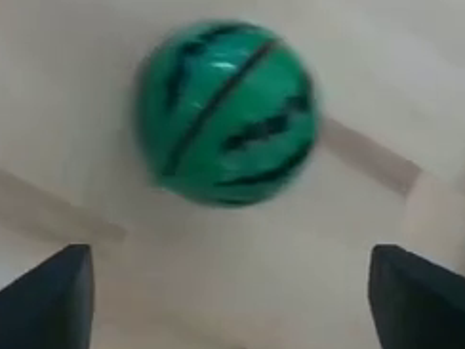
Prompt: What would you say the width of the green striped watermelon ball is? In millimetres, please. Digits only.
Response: 57

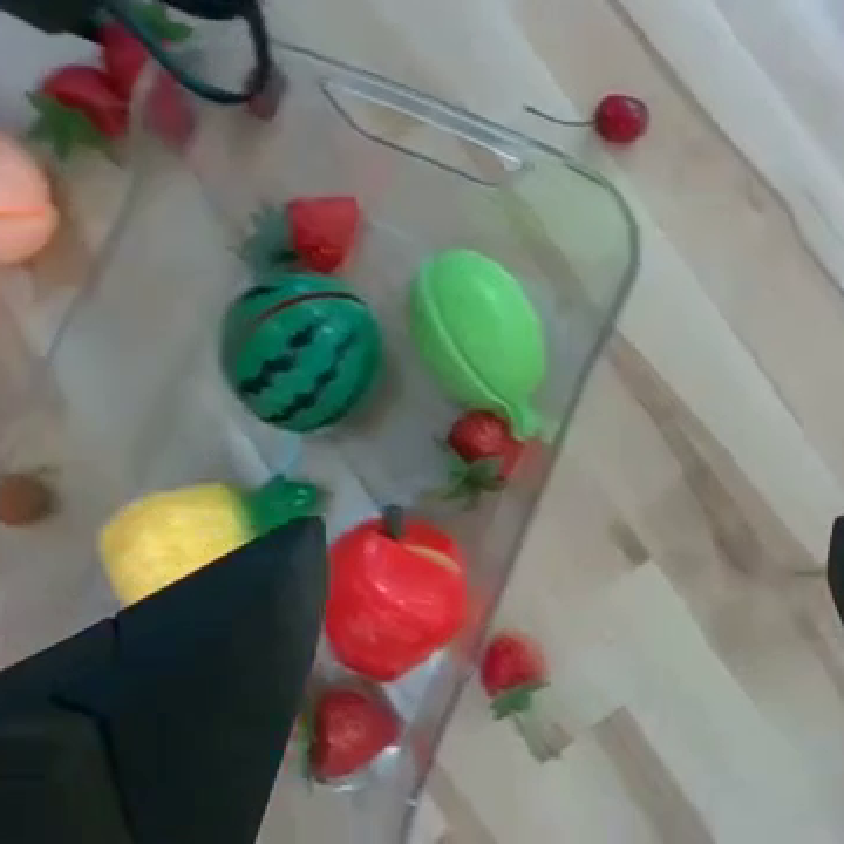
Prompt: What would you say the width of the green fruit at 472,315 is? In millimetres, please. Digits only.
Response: 47

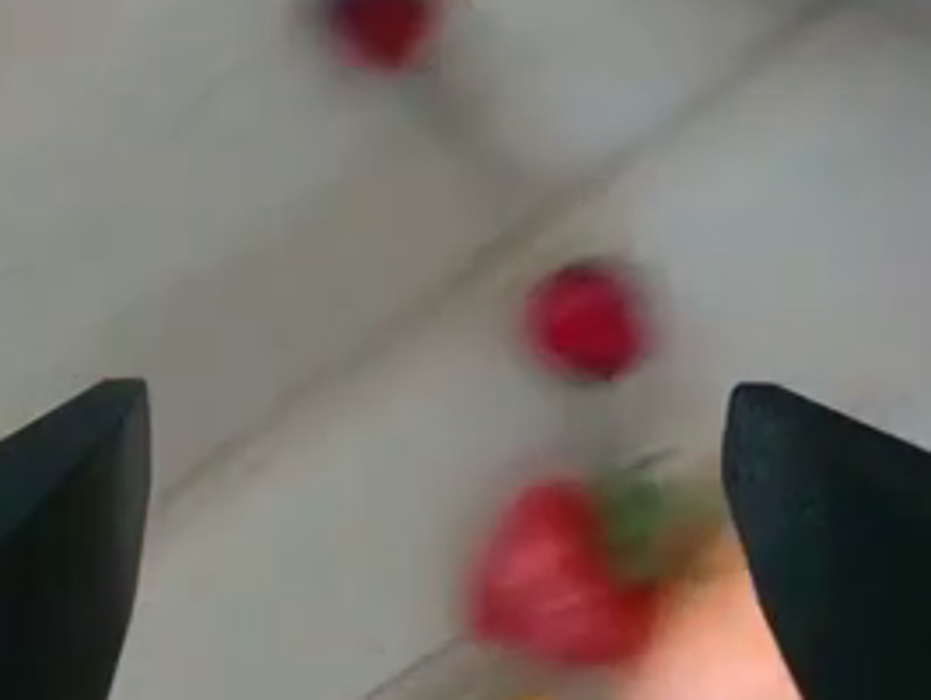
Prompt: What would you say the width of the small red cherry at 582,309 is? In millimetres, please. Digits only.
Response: 21

